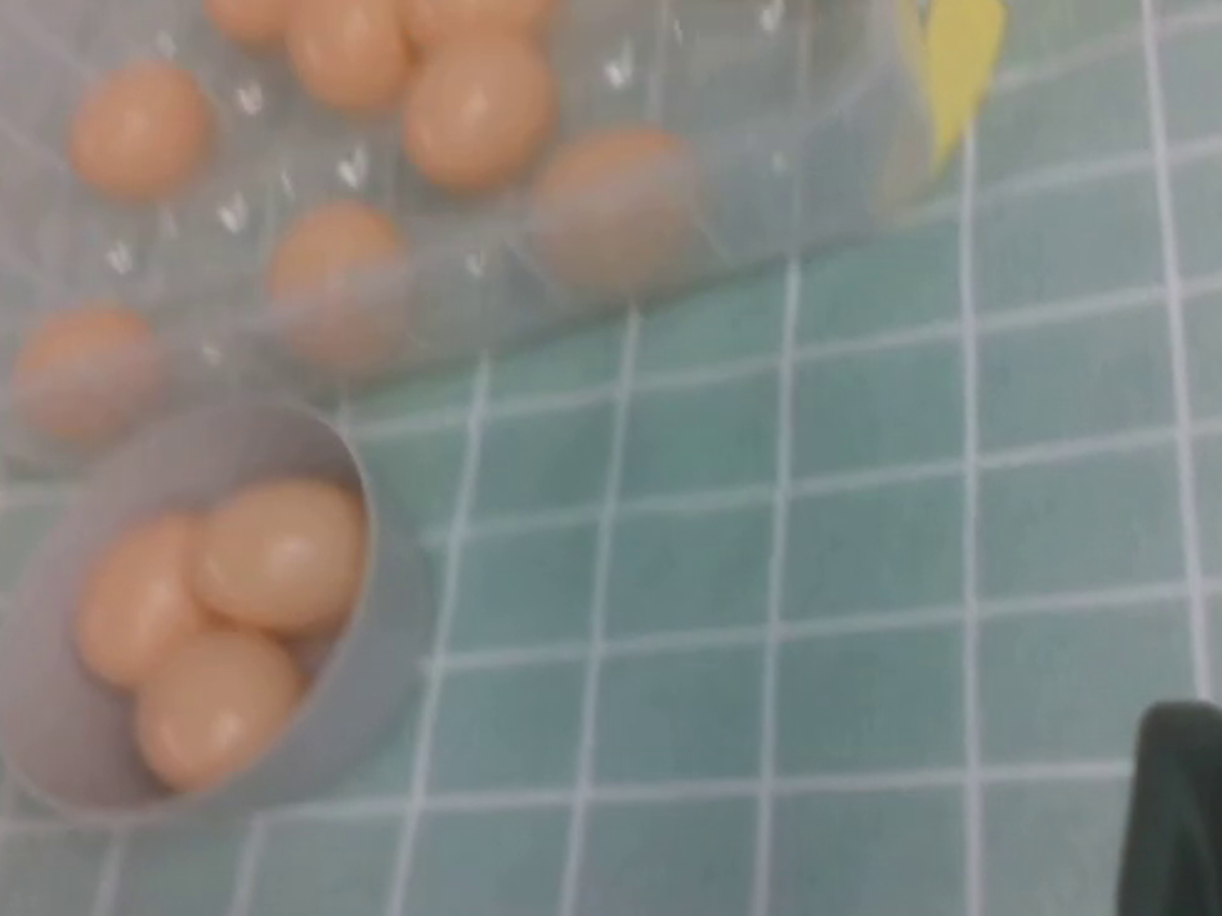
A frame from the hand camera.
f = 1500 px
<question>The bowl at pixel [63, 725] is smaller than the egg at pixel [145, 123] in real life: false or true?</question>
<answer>false</answer>
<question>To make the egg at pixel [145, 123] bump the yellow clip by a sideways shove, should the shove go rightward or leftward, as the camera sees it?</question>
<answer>rightward</answer>
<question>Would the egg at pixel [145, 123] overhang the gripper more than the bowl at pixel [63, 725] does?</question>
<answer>no</answer>
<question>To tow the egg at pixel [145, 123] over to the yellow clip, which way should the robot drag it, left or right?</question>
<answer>right</answer>
